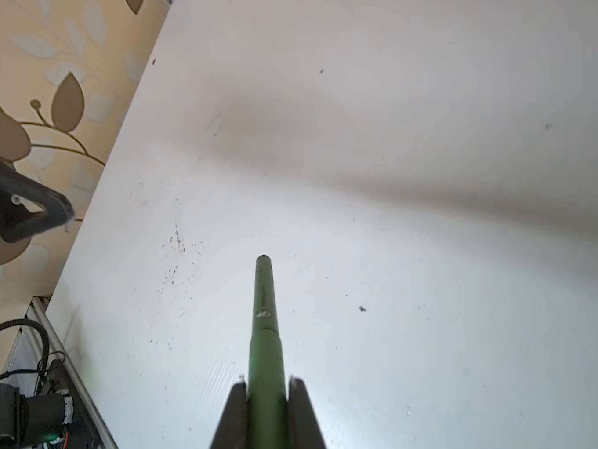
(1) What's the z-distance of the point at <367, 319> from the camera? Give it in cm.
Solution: 26.5
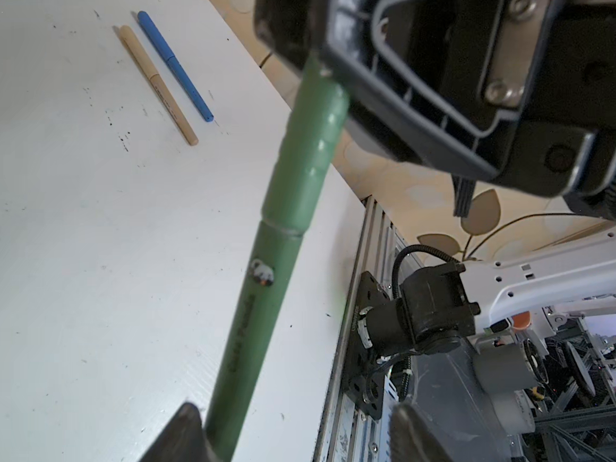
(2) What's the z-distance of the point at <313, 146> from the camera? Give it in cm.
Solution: 7.8
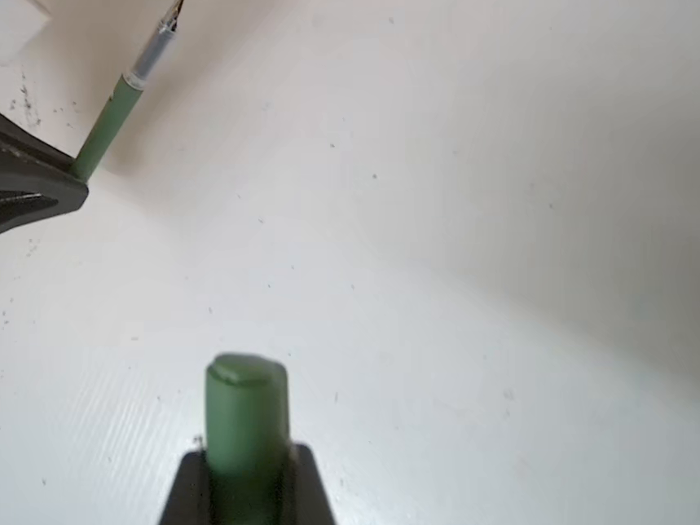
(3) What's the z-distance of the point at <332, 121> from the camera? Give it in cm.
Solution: 24.9
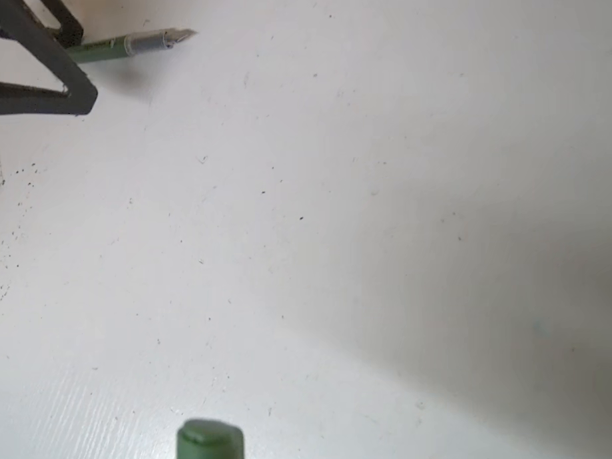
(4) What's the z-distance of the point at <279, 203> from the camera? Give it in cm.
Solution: 22.5
